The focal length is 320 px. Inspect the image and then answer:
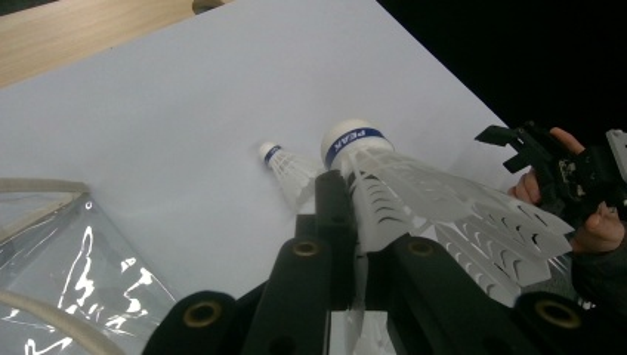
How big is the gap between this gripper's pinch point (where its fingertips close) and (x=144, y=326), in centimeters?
24.9

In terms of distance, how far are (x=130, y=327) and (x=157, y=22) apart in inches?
14.26

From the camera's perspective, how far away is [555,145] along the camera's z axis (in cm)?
35.4

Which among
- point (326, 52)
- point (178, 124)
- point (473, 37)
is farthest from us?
point (473, 37)

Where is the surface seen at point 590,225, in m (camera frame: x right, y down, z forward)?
(0.282, 0.049, 0.324)

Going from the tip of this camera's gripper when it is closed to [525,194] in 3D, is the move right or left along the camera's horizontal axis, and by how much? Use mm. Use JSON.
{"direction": "right", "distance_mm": 236}

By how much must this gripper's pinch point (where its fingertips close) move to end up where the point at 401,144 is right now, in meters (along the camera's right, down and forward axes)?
(0.110, -0.053, 0.326)

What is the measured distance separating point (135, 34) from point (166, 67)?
0.079 metres

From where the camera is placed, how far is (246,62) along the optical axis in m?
0.407

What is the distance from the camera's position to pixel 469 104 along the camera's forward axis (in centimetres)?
51.2

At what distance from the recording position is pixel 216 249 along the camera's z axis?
31.4cm

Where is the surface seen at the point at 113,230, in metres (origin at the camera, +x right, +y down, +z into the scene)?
(-0.183, 0.048, 0.291)

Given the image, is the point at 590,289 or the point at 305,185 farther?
the point at 590,289

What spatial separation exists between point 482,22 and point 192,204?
0.636m

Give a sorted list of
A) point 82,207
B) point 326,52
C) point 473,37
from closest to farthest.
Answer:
point 82,207, point 326,52, point 473,37

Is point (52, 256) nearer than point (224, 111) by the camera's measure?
Yes

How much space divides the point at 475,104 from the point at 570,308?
526 millimetres

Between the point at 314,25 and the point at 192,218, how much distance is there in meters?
0.328

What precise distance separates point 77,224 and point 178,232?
0.276ft

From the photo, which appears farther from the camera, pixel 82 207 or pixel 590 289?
pixel 590 289

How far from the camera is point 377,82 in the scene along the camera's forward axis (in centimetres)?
46.9

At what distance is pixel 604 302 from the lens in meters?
0.403

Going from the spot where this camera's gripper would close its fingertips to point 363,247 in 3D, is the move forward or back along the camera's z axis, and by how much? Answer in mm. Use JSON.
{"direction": "back", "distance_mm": 35}

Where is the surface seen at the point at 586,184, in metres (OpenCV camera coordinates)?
(0.275, 0.007, 0.320)

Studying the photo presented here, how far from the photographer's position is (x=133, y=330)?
26.7 centimetres

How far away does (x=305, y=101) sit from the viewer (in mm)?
415

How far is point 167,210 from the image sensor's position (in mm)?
313
